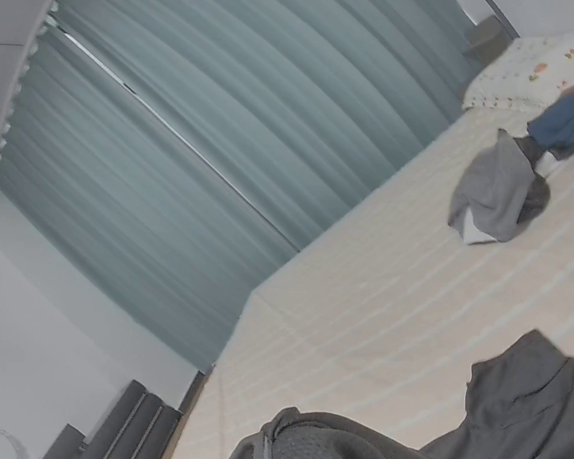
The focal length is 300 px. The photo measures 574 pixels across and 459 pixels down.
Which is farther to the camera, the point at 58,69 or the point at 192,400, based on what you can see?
the point at 192,400

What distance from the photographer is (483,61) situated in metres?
1.415

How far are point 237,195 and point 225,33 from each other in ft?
3.211

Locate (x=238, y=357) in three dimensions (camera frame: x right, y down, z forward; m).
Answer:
(-0.187, 0.500, 1.085)

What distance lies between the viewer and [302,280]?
1.253 metres

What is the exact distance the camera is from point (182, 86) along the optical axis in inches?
67.12

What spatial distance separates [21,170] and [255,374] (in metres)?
2.758

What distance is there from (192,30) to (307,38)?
67.1 cm

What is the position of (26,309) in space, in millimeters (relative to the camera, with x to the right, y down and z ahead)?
(-2299, 618, 1994)

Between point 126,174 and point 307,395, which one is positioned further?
point 126,174

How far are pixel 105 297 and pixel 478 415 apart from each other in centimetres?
286.8

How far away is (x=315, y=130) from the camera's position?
170.5cm

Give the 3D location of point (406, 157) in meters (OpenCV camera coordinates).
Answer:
(0.686, -0.425, 1.673)

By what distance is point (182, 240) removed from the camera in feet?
6.807

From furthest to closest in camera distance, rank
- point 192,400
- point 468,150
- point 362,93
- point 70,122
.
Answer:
point 192,400 > point 70,122 > point 362,93 > point 468,150

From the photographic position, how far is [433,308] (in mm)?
530

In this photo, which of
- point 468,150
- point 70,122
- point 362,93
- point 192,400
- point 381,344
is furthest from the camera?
point 192,400

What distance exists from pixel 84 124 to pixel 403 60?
210.8 cm

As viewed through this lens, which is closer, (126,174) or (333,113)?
(333,113)

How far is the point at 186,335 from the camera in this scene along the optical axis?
242.8 centimetres

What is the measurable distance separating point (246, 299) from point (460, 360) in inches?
74.72

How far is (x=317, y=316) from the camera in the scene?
873 millimetres

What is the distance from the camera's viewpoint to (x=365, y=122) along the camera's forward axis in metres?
1.650
